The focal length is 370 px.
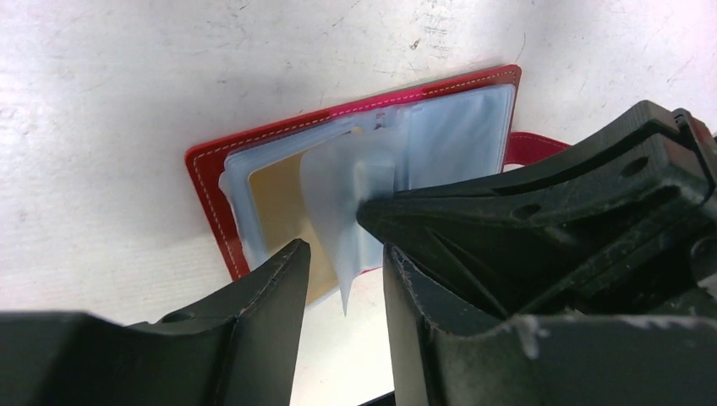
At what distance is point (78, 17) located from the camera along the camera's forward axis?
9.9 cm

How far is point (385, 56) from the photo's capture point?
149mm

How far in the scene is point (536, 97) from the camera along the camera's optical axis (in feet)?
0.677

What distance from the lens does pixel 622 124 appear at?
125 millimetres

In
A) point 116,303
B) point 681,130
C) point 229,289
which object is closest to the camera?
point 229,289

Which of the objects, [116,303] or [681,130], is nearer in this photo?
[681,130]

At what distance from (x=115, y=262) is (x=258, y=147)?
72 millimetres

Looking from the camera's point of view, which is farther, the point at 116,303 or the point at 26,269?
the point at 116,303

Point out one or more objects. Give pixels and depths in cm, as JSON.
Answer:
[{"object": "tan credit card", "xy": [274, 198], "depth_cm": 15.1}]

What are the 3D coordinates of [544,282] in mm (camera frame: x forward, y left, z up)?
(132, -68, -27)

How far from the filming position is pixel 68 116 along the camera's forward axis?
4.34 inches

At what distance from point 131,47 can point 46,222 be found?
67 mm

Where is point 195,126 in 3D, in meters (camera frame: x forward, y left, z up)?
(0.129, 0.057, 0.029)

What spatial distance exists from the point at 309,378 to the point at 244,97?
20.2 cm

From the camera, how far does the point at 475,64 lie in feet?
0.569

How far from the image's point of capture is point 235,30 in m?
0.119

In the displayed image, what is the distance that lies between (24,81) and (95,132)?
2.1 centimetres

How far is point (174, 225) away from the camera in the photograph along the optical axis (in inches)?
5.74
